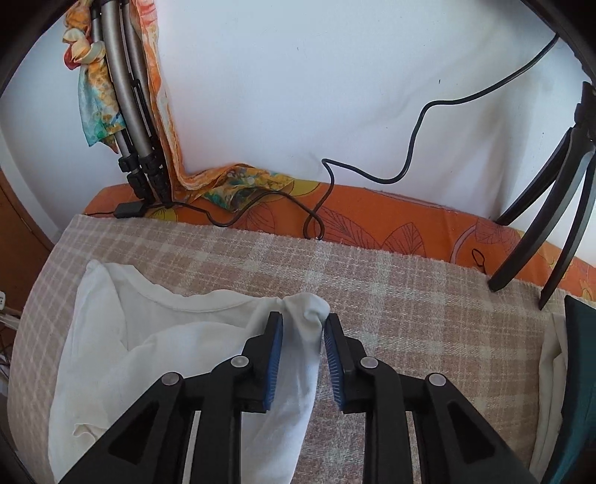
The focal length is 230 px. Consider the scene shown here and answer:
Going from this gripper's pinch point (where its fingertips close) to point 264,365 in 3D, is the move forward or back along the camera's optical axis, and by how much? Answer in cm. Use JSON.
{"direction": "back", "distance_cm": 5.6}

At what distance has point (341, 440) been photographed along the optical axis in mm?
99

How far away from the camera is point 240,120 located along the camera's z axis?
19.1 centimetres

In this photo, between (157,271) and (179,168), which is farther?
(179,168)

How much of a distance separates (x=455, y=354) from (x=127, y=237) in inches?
13.16

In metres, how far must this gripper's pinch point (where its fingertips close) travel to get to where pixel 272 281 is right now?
0.046

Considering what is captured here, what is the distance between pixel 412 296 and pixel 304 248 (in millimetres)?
90

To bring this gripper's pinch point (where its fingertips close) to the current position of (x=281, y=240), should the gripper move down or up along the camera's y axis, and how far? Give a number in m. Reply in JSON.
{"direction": "up", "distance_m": 0.051}

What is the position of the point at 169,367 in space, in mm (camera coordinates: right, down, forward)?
(-73, 61, 102)

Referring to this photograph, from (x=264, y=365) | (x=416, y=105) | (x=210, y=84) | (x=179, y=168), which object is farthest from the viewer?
(x=179, y=168)

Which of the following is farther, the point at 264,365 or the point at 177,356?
the point at 177,356

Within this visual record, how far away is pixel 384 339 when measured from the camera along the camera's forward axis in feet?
0.436

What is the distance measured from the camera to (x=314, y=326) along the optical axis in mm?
117

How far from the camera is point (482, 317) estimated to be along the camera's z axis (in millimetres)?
129

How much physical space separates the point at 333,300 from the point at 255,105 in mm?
183

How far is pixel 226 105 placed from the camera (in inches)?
7.01

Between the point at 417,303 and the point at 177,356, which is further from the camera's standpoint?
the point at 417,303

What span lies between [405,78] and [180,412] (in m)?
0.230

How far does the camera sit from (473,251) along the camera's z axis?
0.169 metres

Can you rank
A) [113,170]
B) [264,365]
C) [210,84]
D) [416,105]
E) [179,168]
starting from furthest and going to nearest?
[113,170]
[179,168]
[210,84]
[416,105]
[264,365]

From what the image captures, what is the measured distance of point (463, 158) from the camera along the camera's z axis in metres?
0.157

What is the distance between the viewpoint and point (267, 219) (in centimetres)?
20.4

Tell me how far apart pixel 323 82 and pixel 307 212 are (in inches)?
4.55

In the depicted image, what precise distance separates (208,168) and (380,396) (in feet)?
0.927

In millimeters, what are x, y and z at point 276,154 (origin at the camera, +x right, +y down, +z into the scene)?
(-24, -107, 218)

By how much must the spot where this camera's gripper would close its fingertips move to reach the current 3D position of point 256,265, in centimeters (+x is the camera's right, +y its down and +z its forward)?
(-3.5, -3.1, 4.5)

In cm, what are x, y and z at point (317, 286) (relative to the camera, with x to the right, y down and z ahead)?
(1.2, 2.0, 16.0)
